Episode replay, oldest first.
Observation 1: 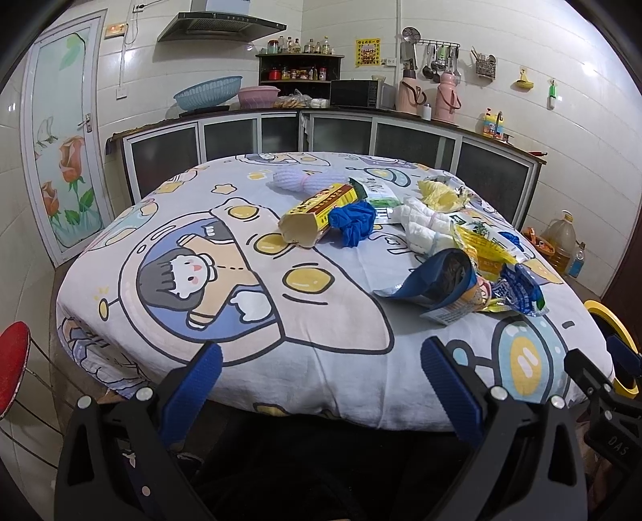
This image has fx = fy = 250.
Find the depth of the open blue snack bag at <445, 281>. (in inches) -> 6
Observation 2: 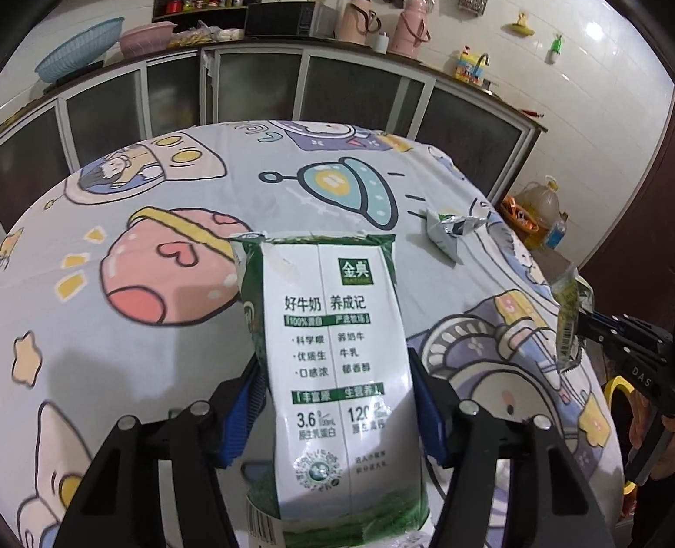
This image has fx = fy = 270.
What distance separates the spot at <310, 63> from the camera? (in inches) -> 38
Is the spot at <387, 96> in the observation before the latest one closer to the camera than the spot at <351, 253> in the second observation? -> No
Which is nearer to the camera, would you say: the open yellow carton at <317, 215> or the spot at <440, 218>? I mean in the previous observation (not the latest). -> open yellow carton at <317, 215>
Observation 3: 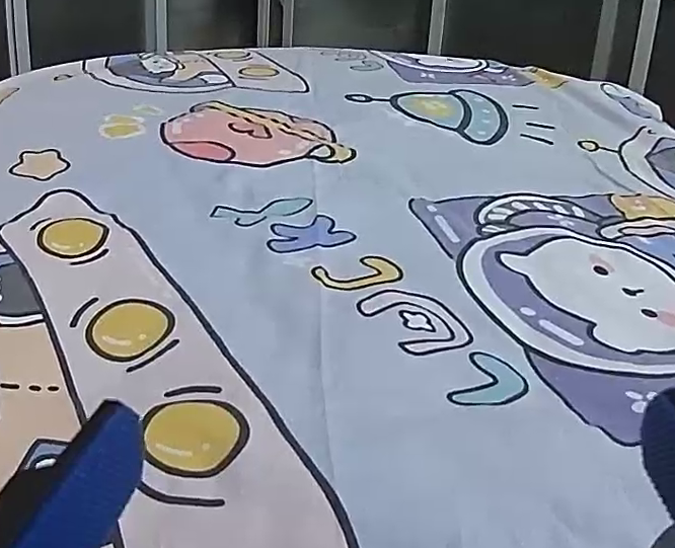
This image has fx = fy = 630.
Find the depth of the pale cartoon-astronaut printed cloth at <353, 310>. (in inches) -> 13
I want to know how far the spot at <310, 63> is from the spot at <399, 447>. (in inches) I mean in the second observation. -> 54
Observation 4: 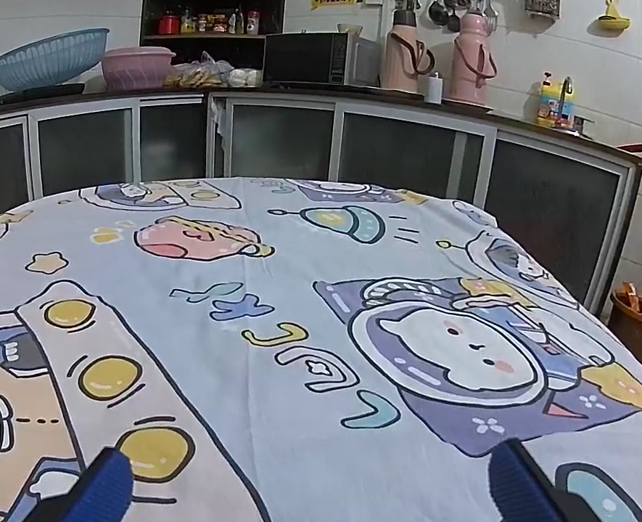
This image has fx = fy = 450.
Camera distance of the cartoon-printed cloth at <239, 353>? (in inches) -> 13
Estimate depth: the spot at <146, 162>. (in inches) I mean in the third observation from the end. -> 12
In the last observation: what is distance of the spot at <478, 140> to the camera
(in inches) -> 55
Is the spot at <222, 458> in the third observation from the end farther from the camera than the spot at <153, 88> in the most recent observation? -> No
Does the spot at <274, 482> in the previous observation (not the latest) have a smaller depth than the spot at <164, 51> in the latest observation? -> Yes
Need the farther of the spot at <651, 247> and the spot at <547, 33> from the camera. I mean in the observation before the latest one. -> spot at <547, 33>
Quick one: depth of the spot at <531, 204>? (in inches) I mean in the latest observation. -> 54
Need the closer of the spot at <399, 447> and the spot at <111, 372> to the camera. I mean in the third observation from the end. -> spot at <399, 447>
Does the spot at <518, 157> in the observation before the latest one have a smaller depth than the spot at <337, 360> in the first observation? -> No
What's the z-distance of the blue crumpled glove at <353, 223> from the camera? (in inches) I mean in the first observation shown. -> 11
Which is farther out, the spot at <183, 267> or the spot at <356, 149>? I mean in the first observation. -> spot at <356, 149>
